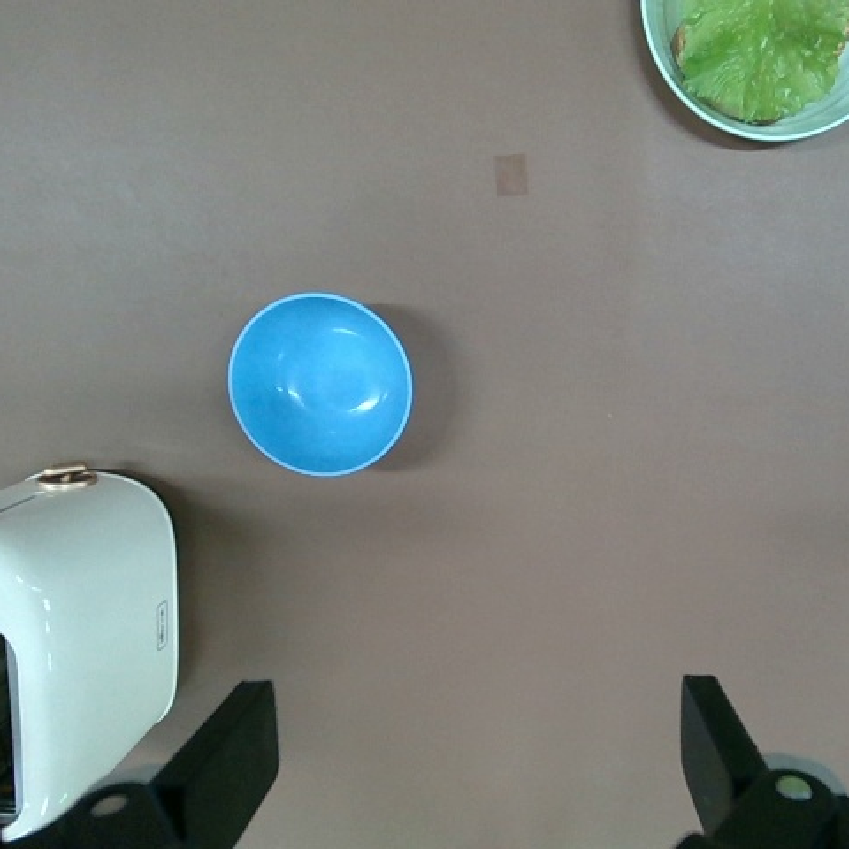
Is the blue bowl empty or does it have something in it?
The blue bowl is empty.

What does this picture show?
A top-down view of a brownish-grey surface with a blue bowl, a white toaster-like appliance at the left, a pale green dish holding lettuce at the top right, and two black gripper fingers at the bottom.

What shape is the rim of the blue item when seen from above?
Round, like a circle

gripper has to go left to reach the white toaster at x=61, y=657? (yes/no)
Yes

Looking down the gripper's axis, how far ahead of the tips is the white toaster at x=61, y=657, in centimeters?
26.6 centimetres ahead.

